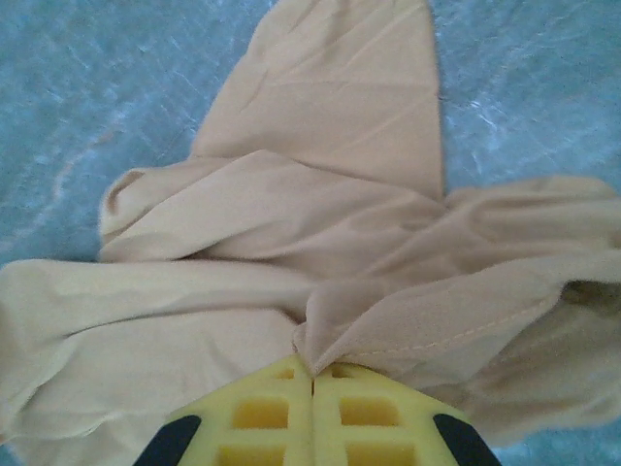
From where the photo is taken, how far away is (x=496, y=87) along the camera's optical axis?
0.189m

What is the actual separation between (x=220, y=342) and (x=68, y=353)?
0.116 m

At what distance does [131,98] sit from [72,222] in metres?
0.104

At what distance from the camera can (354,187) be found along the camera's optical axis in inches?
7.17

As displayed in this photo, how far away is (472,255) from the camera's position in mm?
170

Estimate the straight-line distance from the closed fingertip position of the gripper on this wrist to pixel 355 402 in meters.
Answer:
0.024

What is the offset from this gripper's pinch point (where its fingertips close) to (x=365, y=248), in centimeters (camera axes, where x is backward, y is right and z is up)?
(-8.4, 2.3, 2.7)

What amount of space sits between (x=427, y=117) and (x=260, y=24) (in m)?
0.108

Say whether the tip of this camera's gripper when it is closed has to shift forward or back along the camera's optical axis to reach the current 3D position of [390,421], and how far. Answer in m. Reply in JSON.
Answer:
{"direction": "back", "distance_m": 0.022}

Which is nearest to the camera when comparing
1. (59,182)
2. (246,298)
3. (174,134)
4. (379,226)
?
(379,226)

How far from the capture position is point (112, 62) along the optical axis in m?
0.265

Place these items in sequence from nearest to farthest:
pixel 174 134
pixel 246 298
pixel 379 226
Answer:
pixel 379 226
pixel 246 298
pixel 174 134

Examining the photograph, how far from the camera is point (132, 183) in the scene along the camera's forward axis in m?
0.212

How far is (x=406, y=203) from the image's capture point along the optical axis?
0.586ft

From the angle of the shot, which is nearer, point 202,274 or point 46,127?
point 202,274

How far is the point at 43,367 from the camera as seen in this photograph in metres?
0.255

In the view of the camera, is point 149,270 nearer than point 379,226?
No

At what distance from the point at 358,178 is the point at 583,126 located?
10.9cm

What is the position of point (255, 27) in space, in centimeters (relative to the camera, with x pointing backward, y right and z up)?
(-22.9, -3.6, 12.3)

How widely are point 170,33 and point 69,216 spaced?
0.153m

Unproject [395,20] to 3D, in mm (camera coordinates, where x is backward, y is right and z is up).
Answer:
(-201, 43, 111)

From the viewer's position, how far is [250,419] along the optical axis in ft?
0.238

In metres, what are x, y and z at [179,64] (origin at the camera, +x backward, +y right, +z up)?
(-0.247, -0.089, 0.108)

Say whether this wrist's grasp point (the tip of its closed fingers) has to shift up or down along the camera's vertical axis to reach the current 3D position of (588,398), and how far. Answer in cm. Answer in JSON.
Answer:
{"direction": "down", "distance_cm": 3.7}

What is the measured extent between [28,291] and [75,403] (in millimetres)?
83

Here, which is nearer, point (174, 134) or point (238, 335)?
point (238, 335)

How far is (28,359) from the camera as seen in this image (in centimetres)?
26.1
